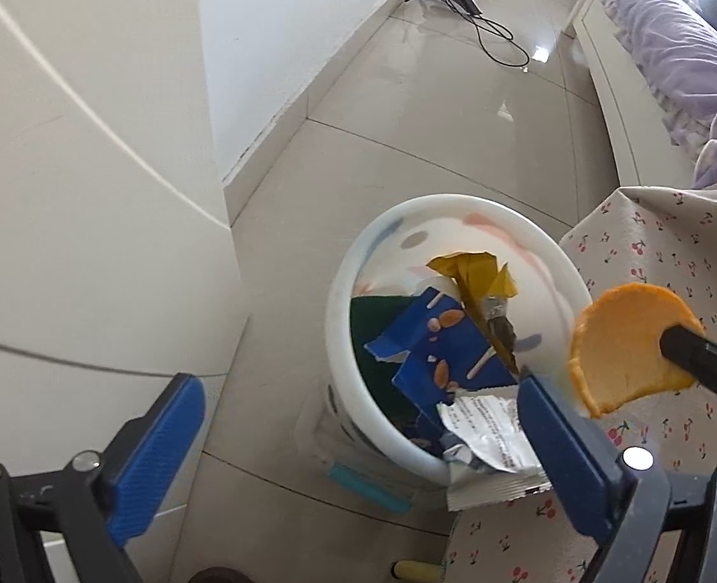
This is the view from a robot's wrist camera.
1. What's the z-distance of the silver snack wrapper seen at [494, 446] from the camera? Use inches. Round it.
7 inches
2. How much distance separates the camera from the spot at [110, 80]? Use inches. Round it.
4 inches
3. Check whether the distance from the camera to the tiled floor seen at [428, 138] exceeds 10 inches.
yes
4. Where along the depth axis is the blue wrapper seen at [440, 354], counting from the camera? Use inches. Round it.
9 inches
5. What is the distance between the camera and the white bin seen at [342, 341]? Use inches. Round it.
8 inches
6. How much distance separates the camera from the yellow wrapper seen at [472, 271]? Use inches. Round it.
11 inches
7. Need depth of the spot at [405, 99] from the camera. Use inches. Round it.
31 inches
